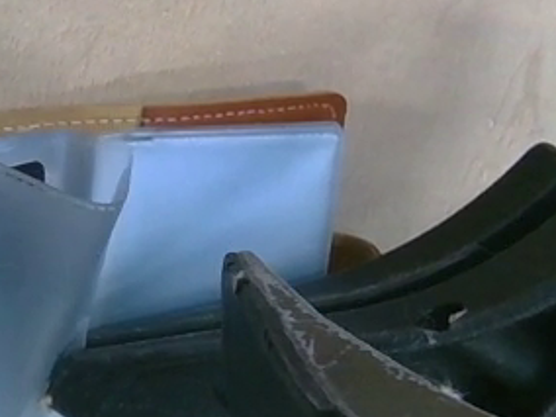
| depth at point (370,290) | 7.4 inches |
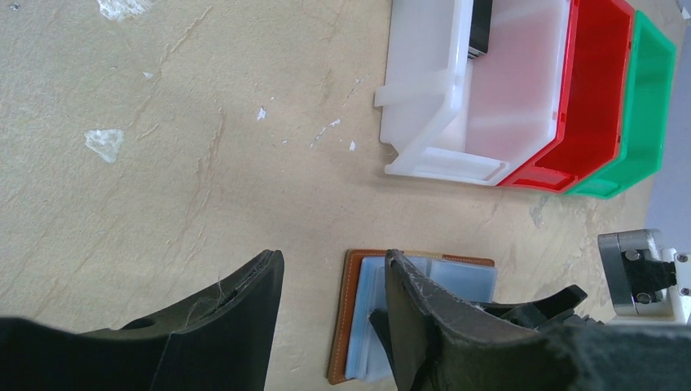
| depth at point (557,264) | 17.7 inches |
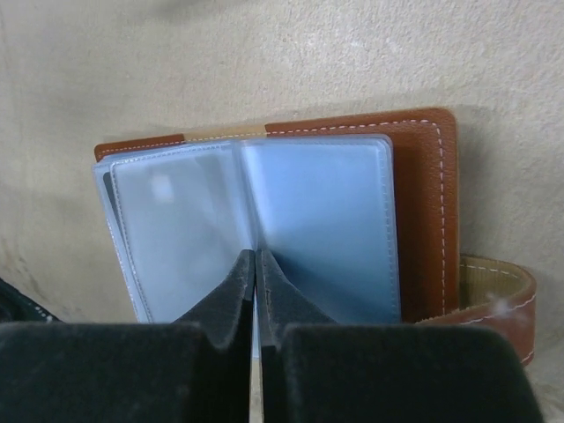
| depth at point (437,359) | 1.3 inches |
